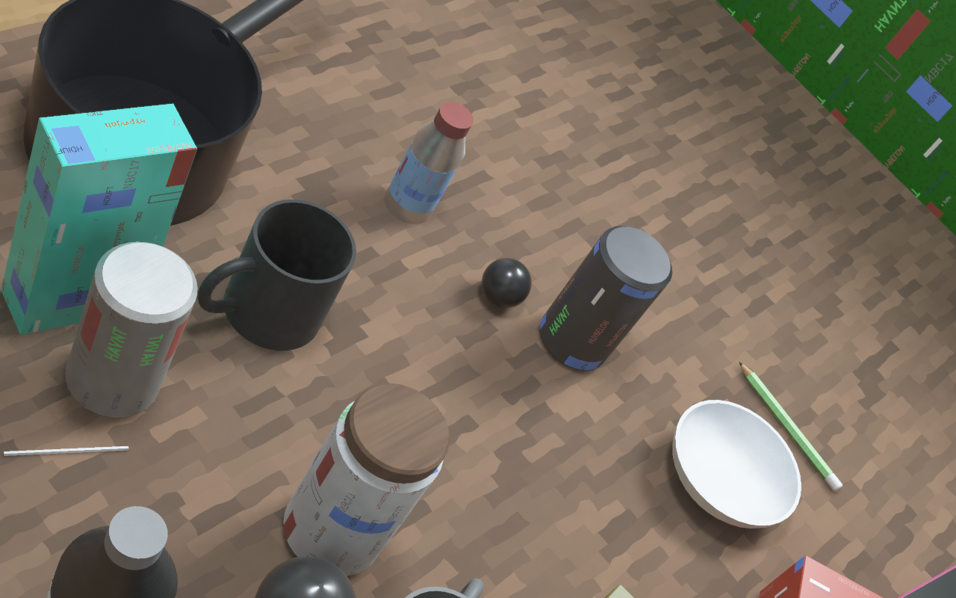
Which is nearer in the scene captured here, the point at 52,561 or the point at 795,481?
the point at 52,561

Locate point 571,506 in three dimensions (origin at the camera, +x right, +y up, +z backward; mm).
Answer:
(74, -163, -1037)

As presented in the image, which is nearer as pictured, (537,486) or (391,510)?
(391,510)

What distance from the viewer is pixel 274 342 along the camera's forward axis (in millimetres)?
1007

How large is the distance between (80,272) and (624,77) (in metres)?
0.70

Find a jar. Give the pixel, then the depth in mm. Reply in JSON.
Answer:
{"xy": [367, 477], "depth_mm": 824}

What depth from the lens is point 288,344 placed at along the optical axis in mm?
1012

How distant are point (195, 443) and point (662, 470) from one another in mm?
390

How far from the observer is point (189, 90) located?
1.12 meters

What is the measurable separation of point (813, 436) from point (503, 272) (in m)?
0.33

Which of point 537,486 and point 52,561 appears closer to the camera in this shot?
point 52,561

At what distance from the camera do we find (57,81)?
107.7 cm

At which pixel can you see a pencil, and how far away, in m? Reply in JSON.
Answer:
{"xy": [792, 429], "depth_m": 1.178}

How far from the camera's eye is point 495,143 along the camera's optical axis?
1.27 metres

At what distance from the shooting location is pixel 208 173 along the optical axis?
1017 mm

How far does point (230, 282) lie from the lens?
1.01 metres

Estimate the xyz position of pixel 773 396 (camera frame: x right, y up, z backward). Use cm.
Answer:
(27.0, -8.9, -120.6)

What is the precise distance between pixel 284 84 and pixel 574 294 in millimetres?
339

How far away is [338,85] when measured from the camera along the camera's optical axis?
1.23 meters
